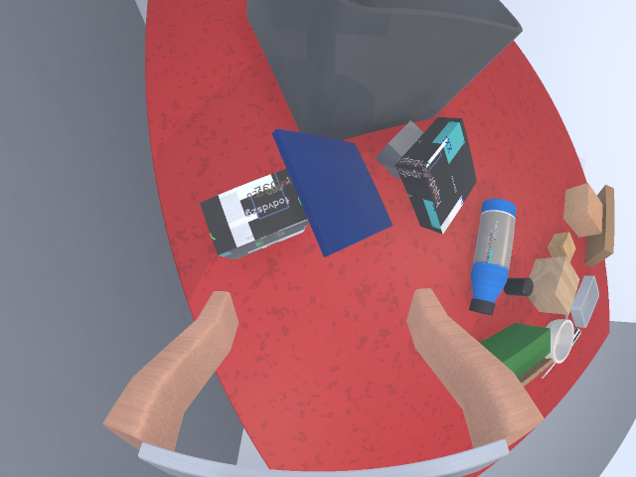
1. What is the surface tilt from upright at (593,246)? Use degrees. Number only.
36
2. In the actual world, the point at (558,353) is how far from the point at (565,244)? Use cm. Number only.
18.1
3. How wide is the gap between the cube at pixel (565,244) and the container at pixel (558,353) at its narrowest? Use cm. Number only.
8.9
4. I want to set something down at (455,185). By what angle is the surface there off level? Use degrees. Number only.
36
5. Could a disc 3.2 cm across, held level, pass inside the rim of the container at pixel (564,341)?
yes
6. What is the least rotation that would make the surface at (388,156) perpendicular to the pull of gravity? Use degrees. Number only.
90
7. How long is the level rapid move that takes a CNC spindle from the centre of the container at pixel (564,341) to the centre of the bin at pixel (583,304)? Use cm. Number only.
12.9
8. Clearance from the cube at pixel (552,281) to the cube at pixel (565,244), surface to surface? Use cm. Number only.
2.7
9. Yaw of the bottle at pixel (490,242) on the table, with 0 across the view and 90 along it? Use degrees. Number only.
72
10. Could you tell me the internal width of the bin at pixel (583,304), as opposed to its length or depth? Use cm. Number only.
4.6
